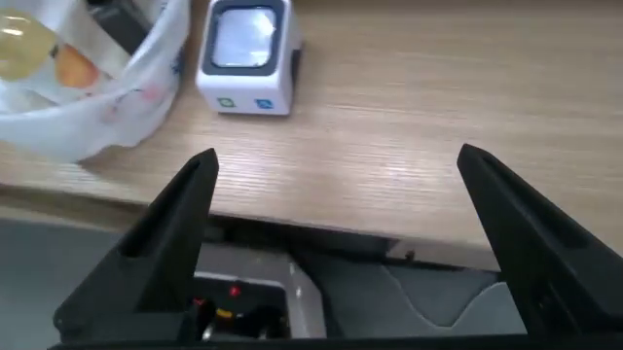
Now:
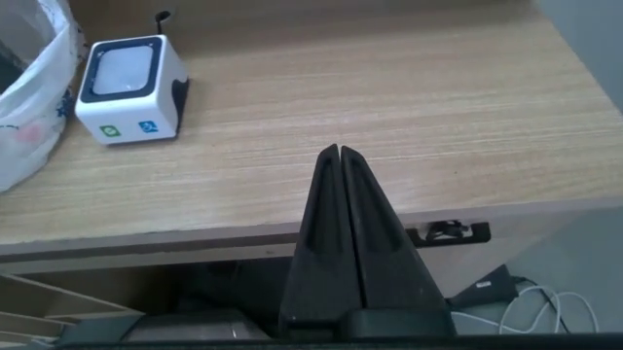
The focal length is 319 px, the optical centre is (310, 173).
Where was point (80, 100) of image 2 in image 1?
[201, 71]
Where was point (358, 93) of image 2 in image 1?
[497, 88]
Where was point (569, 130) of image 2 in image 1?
out of view
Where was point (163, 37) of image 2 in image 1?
[287, 1]
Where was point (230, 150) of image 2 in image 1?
[344, 140]
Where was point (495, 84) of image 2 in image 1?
out of view
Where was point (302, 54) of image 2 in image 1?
[434, 22]
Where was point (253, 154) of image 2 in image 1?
[369, 149]
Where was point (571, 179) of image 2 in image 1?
out of view
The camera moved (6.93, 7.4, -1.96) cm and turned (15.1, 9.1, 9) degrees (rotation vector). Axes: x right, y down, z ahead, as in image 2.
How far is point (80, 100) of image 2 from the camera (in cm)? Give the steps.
In image 1: (201, 71)
Lens distortion: small
Corrected for the turn = (201, 71) rotated by (-15.1, -9.1, -9) degrees = (138, 177)
Shift in y = 177 − 100 = 77 px
Pixels from centre = 177 − 173 = 4 px
Depth = (focal length × move down − pixels from centre × move ahead) ÷ shift = (319 × 7.4 − 4 × (-1.96)) ÷ 77 = (2360.6 − (-7.84)) ÷ 77 = 2368.44 ÷ 77 = 30.8 cm
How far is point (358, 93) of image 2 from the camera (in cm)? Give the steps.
In image 1: (497, 88)
Lens distortion: small
Corrected for the turn = (497, 88) rotated by (-15.1, -9.1, -9) degrees = (421, 156)
Shift in x = 421 − 358 = 63 px
Pixels from centre = 421 − 310 = 111 px
Depth = (focal length × move right − pixels from centre × move ahead) ÷ shift = (319 × 6.93 − 111 × (-1.96)) ÷ 63 = (2210.67 − (-217.56)) ÷ 63 = 2428.23 ÷ 63 = 38.5 cm
